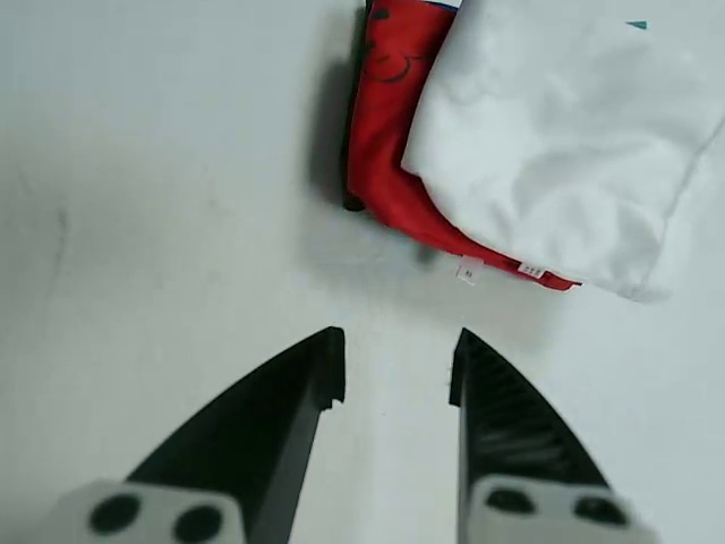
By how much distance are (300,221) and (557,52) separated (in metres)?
0.175

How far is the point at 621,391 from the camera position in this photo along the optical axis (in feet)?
1.118

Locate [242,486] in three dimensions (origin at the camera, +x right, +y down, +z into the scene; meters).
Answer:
(-0.021, 0.034, 0.082)

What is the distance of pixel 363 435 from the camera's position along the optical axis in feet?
1.013

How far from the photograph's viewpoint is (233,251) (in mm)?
313

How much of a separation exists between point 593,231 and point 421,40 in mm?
140

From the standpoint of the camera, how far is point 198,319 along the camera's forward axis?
303 millimetres

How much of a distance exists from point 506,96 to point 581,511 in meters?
0.240

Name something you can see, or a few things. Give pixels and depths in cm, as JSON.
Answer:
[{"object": "red shirt", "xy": [391, 102], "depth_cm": 27.5}, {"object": "white shirt", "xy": [555, 126], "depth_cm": 27.8}]

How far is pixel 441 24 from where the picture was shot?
0.941 ft

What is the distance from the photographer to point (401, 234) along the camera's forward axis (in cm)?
33.2

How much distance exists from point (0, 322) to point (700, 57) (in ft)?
1.686

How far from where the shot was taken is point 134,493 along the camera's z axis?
0.248 ft

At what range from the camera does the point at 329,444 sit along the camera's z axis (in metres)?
0.305

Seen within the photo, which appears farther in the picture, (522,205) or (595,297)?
(595,297)

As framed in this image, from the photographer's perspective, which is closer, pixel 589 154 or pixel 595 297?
pixel 589 154

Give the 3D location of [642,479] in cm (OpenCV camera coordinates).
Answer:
(17.5, 13.5, 33.3)
